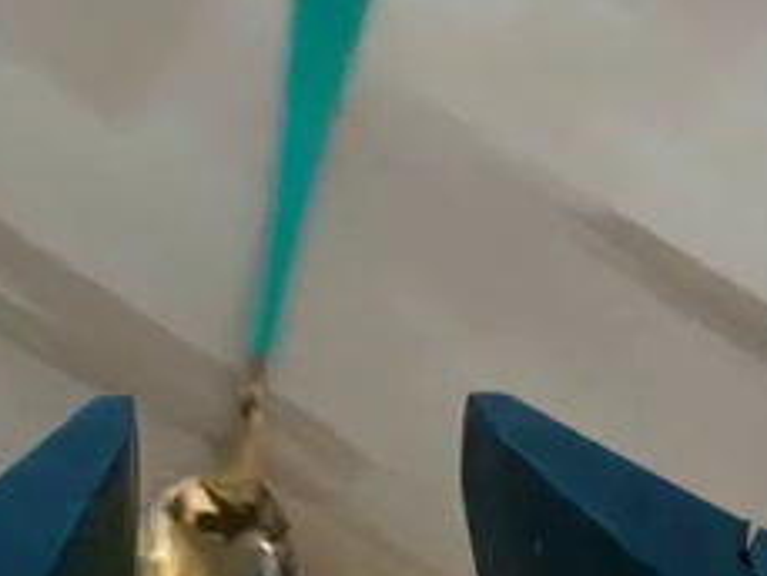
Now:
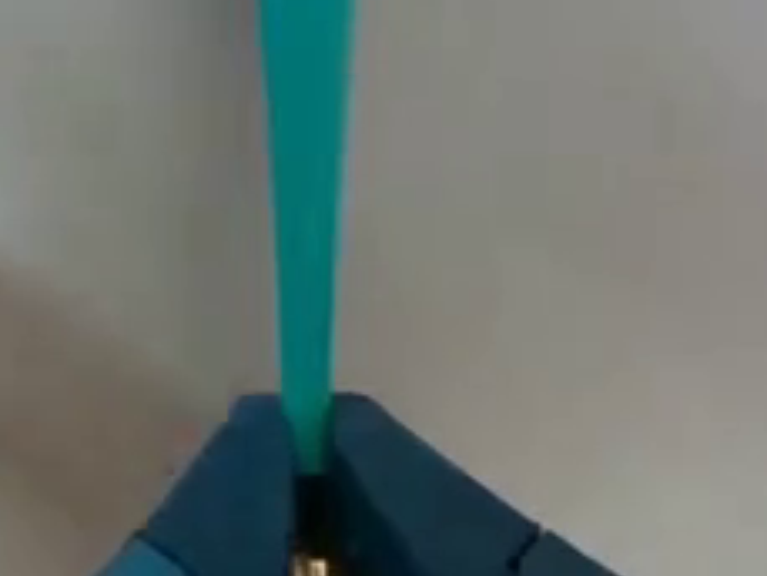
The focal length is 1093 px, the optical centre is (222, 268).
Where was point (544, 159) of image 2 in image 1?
[336, 191]
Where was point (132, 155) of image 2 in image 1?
[135, 214]
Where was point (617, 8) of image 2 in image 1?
[357, 118]
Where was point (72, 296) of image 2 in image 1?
[113, 284]
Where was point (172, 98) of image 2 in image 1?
[151, 185]
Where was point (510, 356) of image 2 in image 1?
[339, 290]
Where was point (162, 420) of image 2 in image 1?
[165, 342]
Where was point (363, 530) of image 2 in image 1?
on the gripper
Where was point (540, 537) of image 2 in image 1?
on the gripper
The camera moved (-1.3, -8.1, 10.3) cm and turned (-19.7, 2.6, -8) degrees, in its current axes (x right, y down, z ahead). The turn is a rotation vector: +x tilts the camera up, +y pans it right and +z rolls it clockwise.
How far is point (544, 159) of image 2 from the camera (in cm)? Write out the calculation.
Same point in image 1: (336, 191)
Lens distortion: small
Corrected for the turn = (336, 191) rotated by (19.7, -2.6, 8) degrees = (332, -195)
Parallax in y = -195 - 159 = -354 px
Pixels from centre = -195 - 268 = -463 px
Depth = (focal length × move down - pixels from centre × move ahead) / parallax = (1093 × (-8.1) - (-463) × 10.3) / (-354) = (-8853.3 - (-4768.9)) / (-354) = -4084.4 / (-354) = 11.5 cm
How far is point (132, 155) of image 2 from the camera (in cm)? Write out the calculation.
Same point in image 1: (135, 214)
Lens distortion: small
Corrected for the turn = (135, 214) rotated by (19.7, -2.6, 8) degrees = (112, -202)
Parallax in y = -202 - 155 = -357 px
Pixels from centre = -202 - 268 = -470 px
Depth = (focal length × move down - pixels from centre × move ahead) / parallax = (1093 × (-8.1) - (-470) × 10.3) / (-357) = (-8853.3 - (-4841)) / (-357) = -4012.3 / (-357) = 11.2 cm
